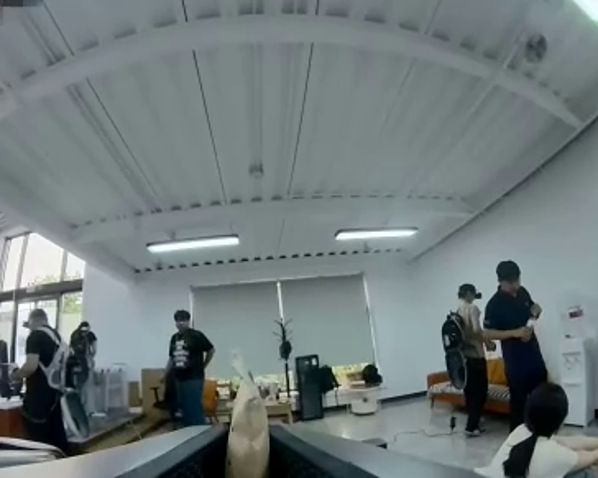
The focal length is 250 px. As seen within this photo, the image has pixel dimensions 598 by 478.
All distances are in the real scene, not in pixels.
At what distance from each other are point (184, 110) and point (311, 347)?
13.486 feet

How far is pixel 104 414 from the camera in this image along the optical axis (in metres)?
2.341

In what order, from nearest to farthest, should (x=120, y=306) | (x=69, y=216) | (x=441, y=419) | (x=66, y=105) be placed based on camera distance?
(x=66, y=105) → (x=69, y=216) → (x=441, y=419) → (x=120, y=306)

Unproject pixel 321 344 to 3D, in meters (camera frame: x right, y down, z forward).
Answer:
(0.468, 1.938, 4.379)

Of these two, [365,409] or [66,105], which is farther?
[365,409]

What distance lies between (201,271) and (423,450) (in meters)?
4.391

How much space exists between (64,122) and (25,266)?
5775mm

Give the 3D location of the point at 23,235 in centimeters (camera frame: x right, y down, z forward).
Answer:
(-700.2, -61.9, 415.0)

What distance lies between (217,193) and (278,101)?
49.00 inches

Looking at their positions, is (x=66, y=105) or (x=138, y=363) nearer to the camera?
(x=66, y=105)

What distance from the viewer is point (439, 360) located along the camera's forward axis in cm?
401.0

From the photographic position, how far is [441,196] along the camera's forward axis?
3.403 metres

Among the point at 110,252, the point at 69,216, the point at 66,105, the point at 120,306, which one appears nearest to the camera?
the point at 66,105

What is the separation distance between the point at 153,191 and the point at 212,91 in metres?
1.339

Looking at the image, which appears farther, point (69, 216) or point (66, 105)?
point (69, 216)

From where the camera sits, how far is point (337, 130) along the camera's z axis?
2246 millimetres

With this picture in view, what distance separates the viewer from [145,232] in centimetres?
272.2

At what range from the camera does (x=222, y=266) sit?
456.2 cm

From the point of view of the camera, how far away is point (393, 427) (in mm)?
2626

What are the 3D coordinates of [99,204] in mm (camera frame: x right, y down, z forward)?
(-2237, -527, 2331)

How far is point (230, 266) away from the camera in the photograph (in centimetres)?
459.1

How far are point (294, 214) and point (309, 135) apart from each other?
1.031 meters

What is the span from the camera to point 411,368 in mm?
4258
